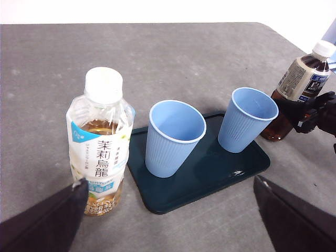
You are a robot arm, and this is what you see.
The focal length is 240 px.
**Which way should I jog the tool to line it up with the white cap @ (104, 84), left or right? Answer in JSON.**
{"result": "left"}

**Would moving the gripper 7 cm in its pointing direction leave it still before the white cap @ (104, 84)? Answer in JSON.**
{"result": true}

**how about the white cap @ (104, 84), up or down from the tool axis in the gripper cam? Answer in JSON.**
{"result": "up"}

